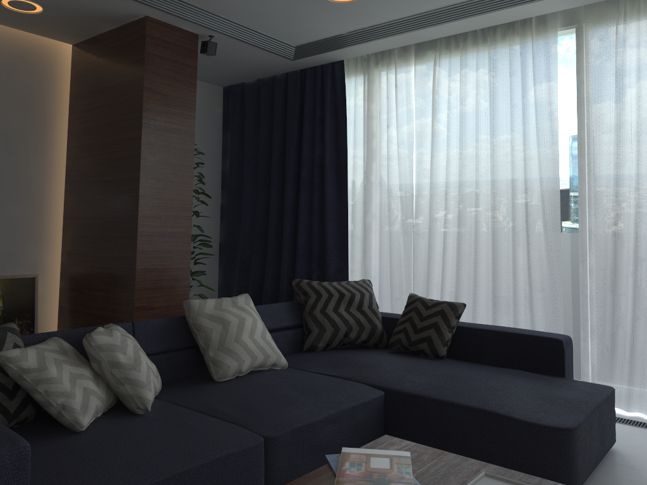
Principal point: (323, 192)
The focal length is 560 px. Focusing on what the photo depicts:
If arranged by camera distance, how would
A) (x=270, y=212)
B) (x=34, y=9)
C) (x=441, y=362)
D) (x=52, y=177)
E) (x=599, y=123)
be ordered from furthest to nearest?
(x=270, y=212) → (x=52, y=177) → (x=34, y=9) → (x=599, y=123) → (x=441, y=362)

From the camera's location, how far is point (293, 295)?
5092 millimetres

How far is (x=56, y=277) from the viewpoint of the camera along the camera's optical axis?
4.51m

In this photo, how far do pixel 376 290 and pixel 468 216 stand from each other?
1008 mm

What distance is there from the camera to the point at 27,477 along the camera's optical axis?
1443mm

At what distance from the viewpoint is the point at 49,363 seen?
2.06 metres

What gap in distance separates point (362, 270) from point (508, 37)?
7.08ft

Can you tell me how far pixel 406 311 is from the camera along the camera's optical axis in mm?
3556

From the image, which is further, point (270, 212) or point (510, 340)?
point (270, 212)

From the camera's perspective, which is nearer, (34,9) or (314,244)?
(34,9)

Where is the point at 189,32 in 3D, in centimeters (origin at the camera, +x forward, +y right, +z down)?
(419, -101, -120)

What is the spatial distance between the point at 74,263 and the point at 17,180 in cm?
77

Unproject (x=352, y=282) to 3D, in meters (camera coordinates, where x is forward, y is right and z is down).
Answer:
(3.80, 0.20, 0.61)

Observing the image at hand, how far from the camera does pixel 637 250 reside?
3.36 metres

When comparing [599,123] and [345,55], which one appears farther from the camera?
[345,55]

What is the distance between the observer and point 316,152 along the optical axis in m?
4.96

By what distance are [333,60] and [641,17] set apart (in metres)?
2.34

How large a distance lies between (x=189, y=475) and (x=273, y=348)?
1233mm

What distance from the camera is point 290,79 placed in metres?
5.21

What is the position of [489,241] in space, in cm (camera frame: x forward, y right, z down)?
(404, 120, 35)

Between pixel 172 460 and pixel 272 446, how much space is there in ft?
1.38

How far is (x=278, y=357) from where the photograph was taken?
2988 mm

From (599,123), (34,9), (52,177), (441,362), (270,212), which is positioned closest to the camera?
(441,362)
